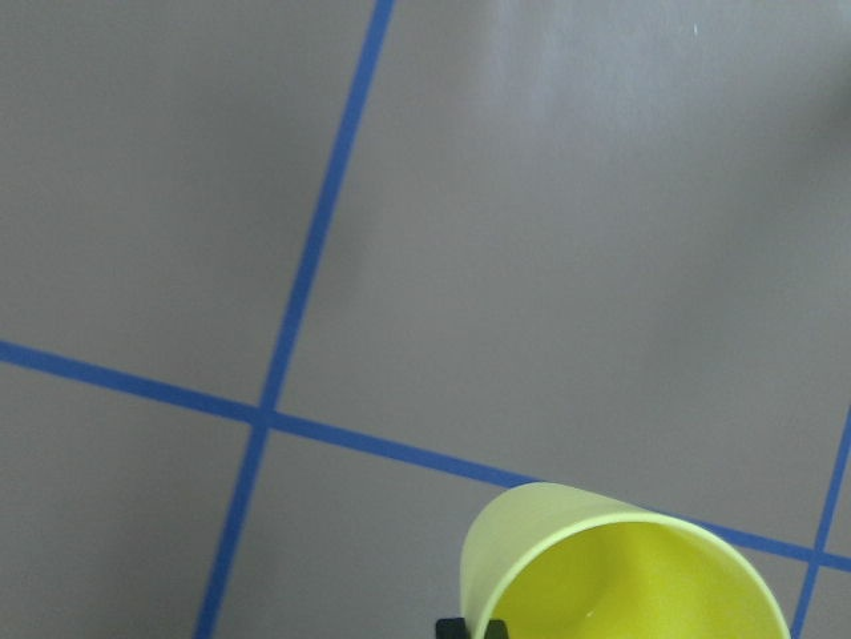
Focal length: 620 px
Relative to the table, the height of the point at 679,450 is 0.0 inches.
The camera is 13.1 inches above the table.
